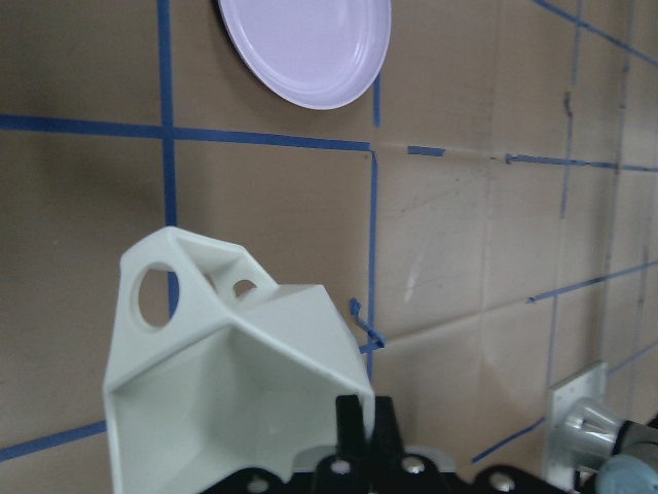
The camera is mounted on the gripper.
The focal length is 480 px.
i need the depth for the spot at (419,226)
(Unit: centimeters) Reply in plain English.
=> Its depth is about 60.5 centimetres.
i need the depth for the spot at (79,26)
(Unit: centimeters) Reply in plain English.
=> Its depth is about 34.0 centimetres.
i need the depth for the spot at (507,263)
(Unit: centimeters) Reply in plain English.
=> Its depth is about 74.7 centimetres.
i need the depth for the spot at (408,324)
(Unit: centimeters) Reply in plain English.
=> Its depth is about 61.6 centimetres.
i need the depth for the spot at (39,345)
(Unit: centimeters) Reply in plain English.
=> Its depth is about 35.3 centimetres.
